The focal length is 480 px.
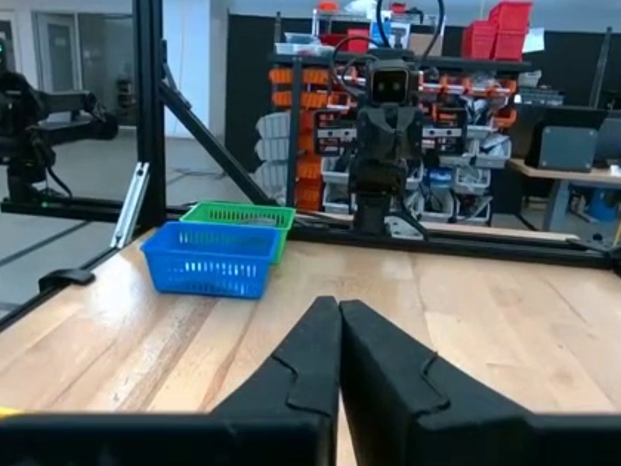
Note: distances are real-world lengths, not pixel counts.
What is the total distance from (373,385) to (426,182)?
232.0cm

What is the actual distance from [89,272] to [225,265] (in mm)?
180

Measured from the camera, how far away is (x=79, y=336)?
17.50 inches

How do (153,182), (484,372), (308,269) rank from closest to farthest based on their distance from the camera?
(484,372) < (308,269) < (153,182)

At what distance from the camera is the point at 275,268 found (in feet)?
2.109

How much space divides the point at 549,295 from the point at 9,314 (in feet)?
2.062

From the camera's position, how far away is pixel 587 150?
2.078 meters

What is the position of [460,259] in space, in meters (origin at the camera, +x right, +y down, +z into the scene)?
(0.222, 0.040, 0.726)

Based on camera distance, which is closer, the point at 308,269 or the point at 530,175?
the point at 308,269

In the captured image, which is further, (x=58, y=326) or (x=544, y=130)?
(x=544, y=130)

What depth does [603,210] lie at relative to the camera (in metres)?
2.476

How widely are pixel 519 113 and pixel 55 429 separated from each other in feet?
7.753

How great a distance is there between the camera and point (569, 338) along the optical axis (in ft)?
1.701

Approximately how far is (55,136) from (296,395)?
823 millimetres

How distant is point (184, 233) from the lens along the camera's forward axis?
24.33 inches

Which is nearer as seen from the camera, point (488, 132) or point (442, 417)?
point (442, 417)

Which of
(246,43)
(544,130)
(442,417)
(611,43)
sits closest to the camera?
(442,417)

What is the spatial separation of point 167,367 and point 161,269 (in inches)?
5.52

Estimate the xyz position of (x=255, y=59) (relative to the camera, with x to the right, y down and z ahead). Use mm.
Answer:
(-408, -1255, 3472)

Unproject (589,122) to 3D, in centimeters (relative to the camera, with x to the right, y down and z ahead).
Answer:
(115.4, -46.0, 204.2)

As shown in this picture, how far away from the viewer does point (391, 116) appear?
0.580 metres

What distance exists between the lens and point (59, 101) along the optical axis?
2.506 ft

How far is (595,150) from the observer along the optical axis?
213.4 centimetres
